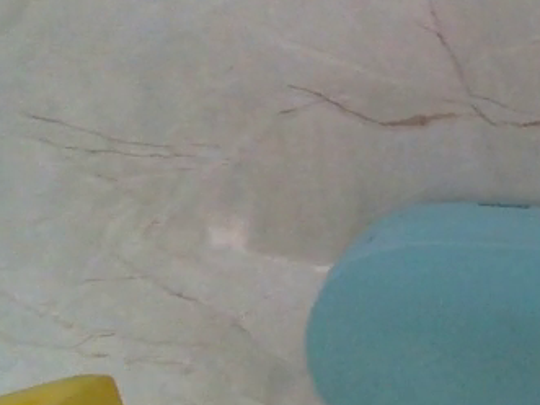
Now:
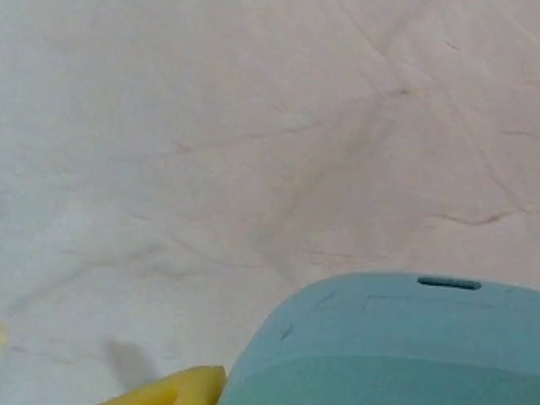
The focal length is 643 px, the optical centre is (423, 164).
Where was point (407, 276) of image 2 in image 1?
moved
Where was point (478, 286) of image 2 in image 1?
moved
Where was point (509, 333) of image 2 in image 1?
moved
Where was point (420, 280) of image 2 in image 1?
moved
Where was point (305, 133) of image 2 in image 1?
out of view
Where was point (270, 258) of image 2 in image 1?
out of view
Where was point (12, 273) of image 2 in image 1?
out of view
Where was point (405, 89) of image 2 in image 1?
out of view
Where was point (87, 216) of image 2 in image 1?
out of view
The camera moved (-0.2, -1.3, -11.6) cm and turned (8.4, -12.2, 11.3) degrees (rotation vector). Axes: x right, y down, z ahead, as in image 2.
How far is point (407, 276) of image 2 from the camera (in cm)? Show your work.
In image 1: it moved, so can't triangulate
Depth by eye ≈ 9.2 cm
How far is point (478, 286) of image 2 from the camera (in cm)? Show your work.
In image 1: it moved, so can't triangulate
Depth by eye ≈ 8.8 cm
